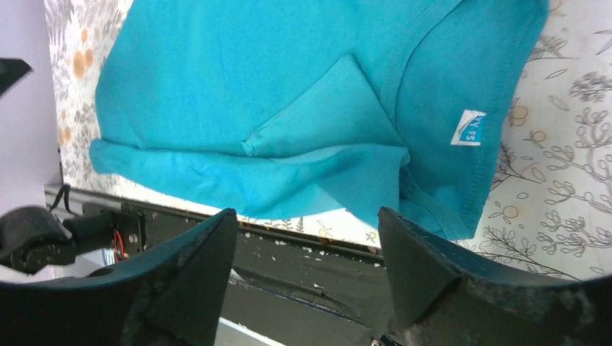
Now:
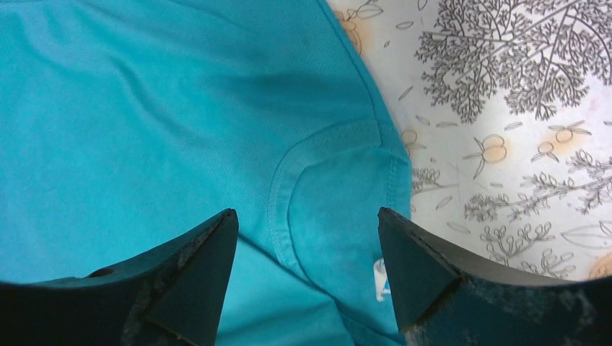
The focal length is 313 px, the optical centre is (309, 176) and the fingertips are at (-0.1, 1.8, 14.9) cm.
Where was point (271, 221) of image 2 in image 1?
[393, 59]
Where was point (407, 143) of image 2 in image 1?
[549, 7]
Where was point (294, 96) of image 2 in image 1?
out of view
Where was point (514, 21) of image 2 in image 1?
out of view
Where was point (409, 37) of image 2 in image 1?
out of view
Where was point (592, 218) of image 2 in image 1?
out of view
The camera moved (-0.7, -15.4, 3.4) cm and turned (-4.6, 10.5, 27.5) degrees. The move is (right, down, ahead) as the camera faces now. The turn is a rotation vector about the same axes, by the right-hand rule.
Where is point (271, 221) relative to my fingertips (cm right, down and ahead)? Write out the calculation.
In image 1: (393, 59)
Lens distortion: small
Corrected for the turn = (393, 59) rotated by (4.6, -10.5, -27.5) degrees = (268, 19)
Disparity in y = 19 − 221 = -202 px
Pixels from centre = 19 − 176 = -157 px
Depth = (focal length × move down − pixels from centre × move ahead) ÷ disparity = (313 × (-15.4) − (-157) × 3.4) ÷ (-202) = (-4820.2 − (-533.8)) ÷ (-202) = -4286.4 ÷ (-202) = 21.2 cm
Right of the camera = (x − centre x) × depth ÷ focal length = (271 − 309) × 21.2 ÷ 313 = -2.6 cm
Down from the camera = (y − centre y) × depth ÷ focal length = (221 − 176) × 21.2 ÷ 313 = 3.0 cm
From the fingertips = (right, down, depth) − fingertips = (-2.6, 3.0, 21.2) − (-0.1, 1.8, 14.9) = (-2.5, 1.2, 6.3) cm
Would the fingertips close on that exact spot? no
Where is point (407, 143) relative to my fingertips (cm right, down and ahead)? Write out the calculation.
In image 1: (549, 7)
Lens distortion: small
Corrected for the turn = (549, 7) rotated by (4.6, -10.5, -27.5) degrees = (379, -86)
Disparity in y = -86 − 143 = -229 px
Pixels from centre = -86 − 176 = -262 px
Depth = (focal length × move down − pixels from centre × move ahead) ÷ disparity = (313 × (-15.4) − (-262) × 3.4) ÷ (-229) = (-4820.2 − (-890.8)) ÷ (-229) = -3929.4 ÷ (-229) = 17.2 cm
Right of the camera = (x − centre x) × depth ÷ focal length = (407 − 309) × 17.2 ÷ 313 = 5.4 cm
Down from the camera = (y − centre y) × depth ÷ focal length = (143 − 176) × 17.2 ÷ 313 = -1.8 cm
From the fingertips = (right, down, depth) − fingertips = (5.4, -1.8, 17.2) − (-0.1, 1.8, 14.9) = (5.5, -3.6, 2.3) cm
Would the fingertips close on that exact spot? no
